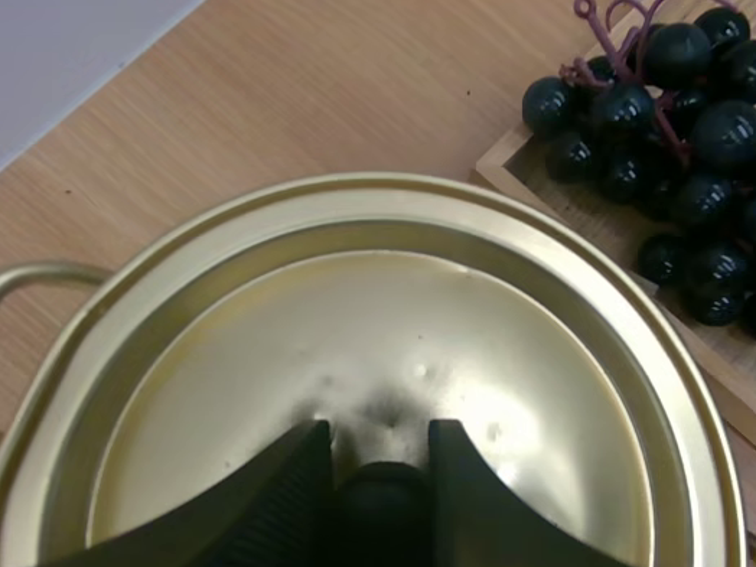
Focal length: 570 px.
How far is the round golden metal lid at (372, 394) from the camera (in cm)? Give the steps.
True size ≈ 16.6 cm
Opposite edges: (45, 365), (720, 426)
Apparent size = √((720 - 45)² + (426 - 365)²) = 678 px
Distance from the camera = focal length × true size / apparent size = 570 × 16.6 / 678 = 14.0 cm
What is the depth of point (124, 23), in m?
0.251
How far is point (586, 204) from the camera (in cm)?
23.0
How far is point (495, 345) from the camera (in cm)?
14.7
